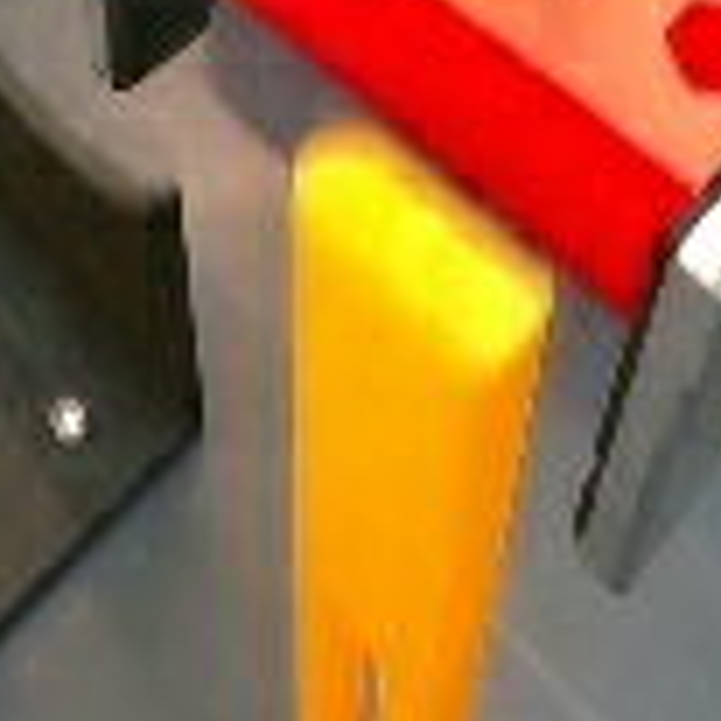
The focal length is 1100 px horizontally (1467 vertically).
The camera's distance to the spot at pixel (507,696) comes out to 28.7 centimeters.
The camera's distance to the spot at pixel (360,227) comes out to 15.5 centimeters.
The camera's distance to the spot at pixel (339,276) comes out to 15.7 centimeters.
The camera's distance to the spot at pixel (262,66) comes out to 40.4 centimeters.
